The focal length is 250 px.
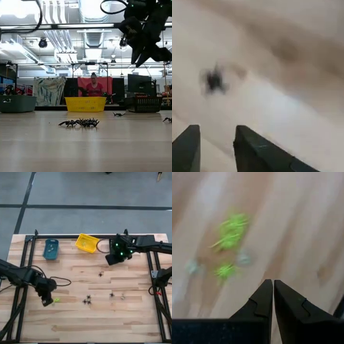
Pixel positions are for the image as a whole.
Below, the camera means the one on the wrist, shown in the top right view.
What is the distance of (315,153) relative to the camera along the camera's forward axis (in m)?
0.245

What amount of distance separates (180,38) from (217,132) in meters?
0.109

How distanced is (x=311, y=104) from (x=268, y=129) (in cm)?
4.6

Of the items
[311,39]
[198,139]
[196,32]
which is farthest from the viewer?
[196,32]

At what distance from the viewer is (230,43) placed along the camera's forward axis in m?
0.250

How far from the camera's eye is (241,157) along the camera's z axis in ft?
0.317

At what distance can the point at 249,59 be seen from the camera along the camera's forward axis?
248 mm

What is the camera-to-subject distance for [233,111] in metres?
0.258

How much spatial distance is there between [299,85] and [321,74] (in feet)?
0.065

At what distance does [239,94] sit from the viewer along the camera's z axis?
255 mm

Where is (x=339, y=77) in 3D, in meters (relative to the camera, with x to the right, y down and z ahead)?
(0.066, -0.006, 0.233)

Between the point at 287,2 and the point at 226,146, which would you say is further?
the point at 226,146

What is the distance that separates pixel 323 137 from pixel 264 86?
69 millimetres

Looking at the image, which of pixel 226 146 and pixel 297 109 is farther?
pixel 226 146

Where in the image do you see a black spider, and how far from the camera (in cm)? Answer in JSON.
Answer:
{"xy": [215, 80], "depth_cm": 25.9}

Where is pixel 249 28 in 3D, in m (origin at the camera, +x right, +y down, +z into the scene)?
(-0.009, -0.054, 0.244)

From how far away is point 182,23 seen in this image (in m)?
0.259

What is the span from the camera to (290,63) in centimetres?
24.0
